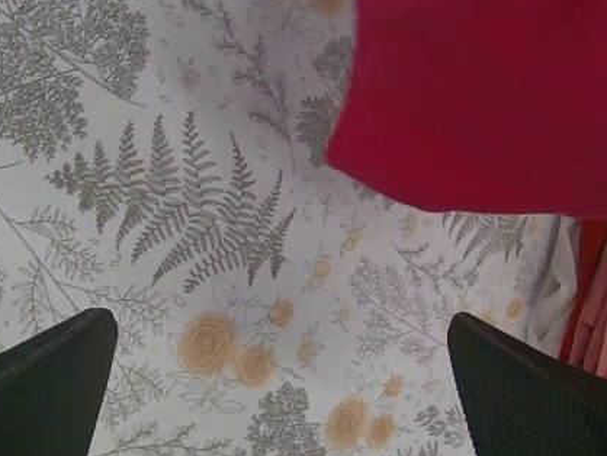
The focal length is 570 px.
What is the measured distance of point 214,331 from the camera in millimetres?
350

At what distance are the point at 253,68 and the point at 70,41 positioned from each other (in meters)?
0.108

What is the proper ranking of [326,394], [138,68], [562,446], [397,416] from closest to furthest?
[562,446] < [138,68] < [326,394] < [397,416]

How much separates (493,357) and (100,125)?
242mm

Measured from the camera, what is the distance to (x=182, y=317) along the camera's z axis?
0.336 metres

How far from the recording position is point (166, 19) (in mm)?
312

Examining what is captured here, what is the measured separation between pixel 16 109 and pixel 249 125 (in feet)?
0.433

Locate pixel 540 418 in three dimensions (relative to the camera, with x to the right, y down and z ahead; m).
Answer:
(0.040, 0.033, 0.097)

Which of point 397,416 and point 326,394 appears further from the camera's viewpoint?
point 397,416

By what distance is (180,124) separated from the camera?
32.3 cm

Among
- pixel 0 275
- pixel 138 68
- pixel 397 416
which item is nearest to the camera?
pixel 0 275

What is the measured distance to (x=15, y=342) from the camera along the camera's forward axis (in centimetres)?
27.8

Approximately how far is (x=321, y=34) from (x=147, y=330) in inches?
8.60

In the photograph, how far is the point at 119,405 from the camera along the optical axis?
0.316 metres

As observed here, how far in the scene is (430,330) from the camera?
1.581 feet

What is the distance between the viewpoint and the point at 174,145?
32.2 cm

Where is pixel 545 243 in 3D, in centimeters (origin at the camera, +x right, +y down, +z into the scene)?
(24.2, 1.6, 57.9)

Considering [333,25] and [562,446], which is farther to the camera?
[333,25]

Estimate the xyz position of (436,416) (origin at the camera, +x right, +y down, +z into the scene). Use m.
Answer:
(0.118, 0.167, 0.502)

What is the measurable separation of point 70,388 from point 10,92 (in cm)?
20.0

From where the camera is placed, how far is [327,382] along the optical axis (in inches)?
16.33

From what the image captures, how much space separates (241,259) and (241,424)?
0.366ft

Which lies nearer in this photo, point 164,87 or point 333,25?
point 164,87
